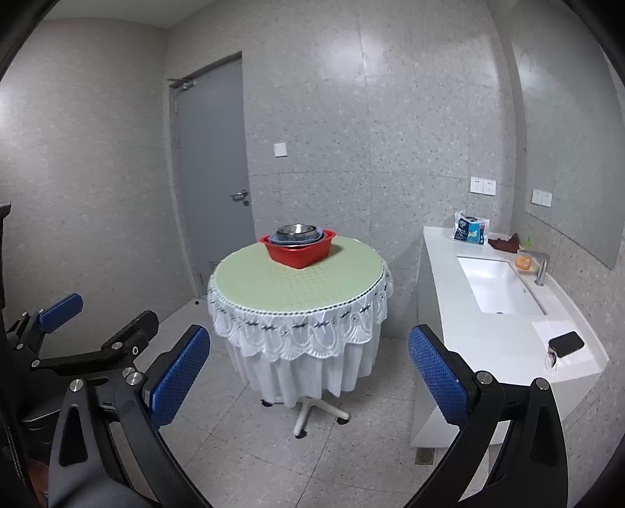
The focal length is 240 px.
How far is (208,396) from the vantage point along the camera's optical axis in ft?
3.929

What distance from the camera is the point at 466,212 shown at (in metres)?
1.157

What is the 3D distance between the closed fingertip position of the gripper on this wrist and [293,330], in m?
0.459

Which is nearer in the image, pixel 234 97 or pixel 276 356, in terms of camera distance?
pixel 276 356

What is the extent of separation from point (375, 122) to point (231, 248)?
4.753 feet

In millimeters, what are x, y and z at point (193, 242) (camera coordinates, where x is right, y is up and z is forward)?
(-1082, 155, 2101)

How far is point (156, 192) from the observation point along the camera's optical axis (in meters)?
1.742

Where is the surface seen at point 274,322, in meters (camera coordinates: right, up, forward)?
(-0.082, -0.155, 0.564)

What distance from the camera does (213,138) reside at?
159.2 cm

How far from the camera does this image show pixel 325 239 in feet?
2.632

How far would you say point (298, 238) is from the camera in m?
0.765

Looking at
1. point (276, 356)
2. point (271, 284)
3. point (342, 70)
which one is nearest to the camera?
point (276, 356)

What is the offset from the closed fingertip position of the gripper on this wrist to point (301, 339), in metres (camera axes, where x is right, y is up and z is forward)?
(-0.018, -0.167, 0.452)

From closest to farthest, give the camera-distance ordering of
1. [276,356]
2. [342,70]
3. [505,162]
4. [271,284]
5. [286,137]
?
[276,356] → [271,284] → [505,162] → [342,70] → [286,137]

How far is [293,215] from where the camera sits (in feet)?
5.182

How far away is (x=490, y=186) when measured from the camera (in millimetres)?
1035

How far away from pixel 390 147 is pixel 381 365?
1326mm

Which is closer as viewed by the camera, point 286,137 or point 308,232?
point 308,232

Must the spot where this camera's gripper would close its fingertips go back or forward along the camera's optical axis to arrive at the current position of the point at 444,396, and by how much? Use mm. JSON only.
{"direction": "back", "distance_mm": 57}

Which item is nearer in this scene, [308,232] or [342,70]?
[308,232]

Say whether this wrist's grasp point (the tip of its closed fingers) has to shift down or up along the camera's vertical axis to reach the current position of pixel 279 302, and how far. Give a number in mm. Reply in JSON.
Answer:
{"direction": "down", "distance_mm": 76}

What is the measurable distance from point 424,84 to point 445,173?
530mm

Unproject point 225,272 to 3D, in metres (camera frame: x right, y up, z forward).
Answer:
(-0.280, -0.049, 0.783)

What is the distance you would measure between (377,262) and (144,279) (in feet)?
6.215

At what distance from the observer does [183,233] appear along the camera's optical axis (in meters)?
2.052

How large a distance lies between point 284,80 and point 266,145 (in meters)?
0.468

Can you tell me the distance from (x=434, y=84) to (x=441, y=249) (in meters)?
0.923
